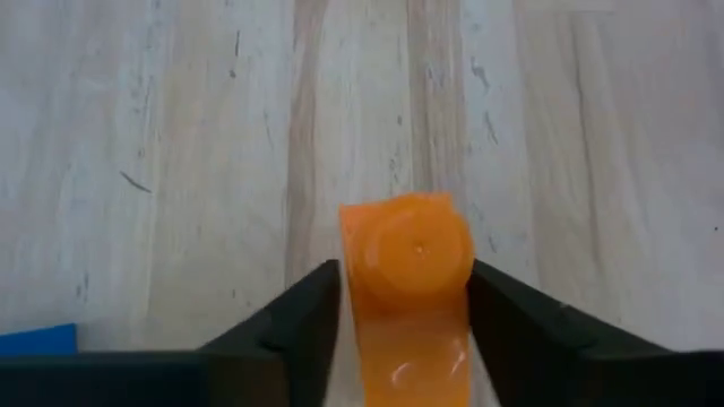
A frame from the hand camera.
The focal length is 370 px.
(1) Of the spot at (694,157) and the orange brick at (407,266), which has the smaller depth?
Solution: the orange brick at (407,266)
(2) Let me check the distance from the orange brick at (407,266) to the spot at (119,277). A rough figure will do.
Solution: 10 cm
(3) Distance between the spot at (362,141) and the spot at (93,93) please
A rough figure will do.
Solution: 10 cm
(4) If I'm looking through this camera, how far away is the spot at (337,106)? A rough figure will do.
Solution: 14 cm
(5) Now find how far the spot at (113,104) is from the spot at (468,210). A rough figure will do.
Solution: 14 cm
